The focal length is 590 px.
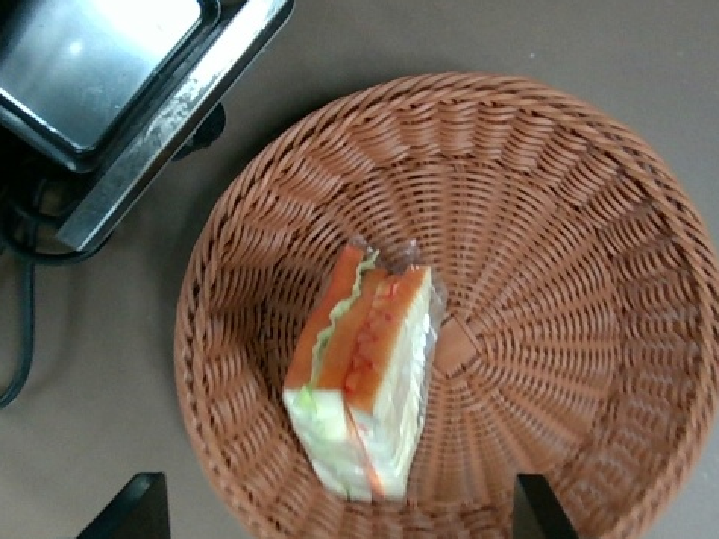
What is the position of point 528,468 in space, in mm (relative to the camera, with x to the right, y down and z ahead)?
(105, 123, 353)

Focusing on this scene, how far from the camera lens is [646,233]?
1.017 ft

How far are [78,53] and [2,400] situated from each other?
20.4cm

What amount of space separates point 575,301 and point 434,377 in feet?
0.307

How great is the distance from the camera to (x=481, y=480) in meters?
0.354

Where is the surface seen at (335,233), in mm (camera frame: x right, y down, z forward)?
(-13, -20, 338)

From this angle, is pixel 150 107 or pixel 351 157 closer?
pixel 150 107

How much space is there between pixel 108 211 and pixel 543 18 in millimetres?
257

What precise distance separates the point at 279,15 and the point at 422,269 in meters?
0.140

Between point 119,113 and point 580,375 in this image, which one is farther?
point 580,375

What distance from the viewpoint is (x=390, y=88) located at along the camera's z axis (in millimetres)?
291

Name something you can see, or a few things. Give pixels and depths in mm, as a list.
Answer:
- basket (613, 334): 343 mm
- sandwich (360, 374): 240 mm

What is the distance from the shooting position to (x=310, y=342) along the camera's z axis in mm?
264

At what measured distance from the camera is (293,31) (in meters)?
0.340

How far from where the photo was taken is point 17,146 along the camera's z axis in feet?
1.054

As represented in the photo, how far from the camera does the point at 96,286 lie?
0.358m

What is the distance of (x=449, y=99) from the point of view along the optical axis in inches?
11.54

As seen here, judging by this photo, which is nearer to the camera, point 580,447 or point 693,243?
point 693,243
